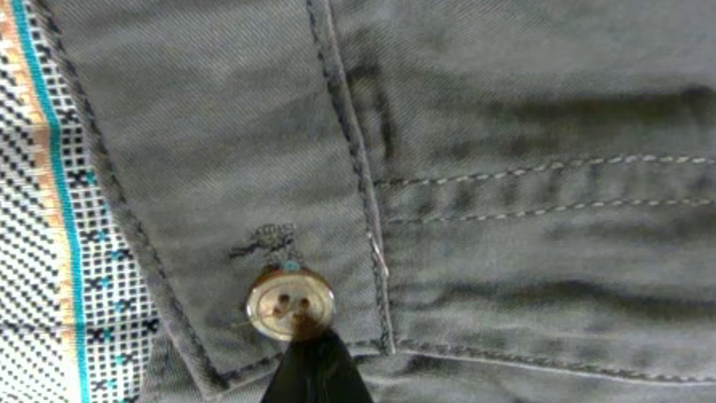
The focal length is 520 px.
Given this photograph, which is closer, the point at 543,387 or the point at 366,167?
the point at 366,167

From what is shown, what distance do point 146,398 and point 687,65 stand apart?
0.122m

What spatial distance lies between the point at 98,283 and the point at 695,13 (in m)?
0.117

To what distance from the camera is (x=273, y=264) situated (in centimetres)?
9.5

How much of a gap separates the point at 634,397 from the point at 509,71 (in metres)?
0.085

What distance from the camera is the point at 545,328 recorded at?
0.114 metres

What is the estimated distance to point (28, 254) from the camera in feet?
0.272

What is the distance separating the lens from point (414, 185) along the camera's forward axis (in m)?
0.098

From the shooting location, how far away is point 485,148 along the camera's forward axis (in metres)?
0.101

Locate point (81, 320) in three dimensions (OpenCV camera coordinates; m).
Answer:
(-0.049, 0.021, 0.089)

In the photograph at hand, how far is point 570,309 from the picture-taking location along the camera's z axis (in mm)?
114

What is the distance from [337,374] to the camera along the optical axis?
0.256 feet

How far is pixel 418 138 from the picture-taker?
9.8 centimetres

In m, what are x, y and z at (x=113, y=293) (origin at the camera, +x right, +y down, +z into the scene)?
(-0.043, 0.016, 0.089)

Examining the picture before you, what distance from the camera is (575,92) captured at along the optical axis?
0.102 meters

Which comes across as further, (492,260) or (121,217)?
(492,260)

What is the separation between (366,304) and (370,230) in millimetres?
15

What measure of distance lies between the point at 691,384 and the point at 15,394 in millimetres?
146

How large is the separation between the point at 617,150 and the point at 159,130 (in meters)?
0.086

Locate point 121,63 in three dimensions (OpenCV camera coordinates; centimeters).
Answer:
(-3.8, -2.2, 7.9)
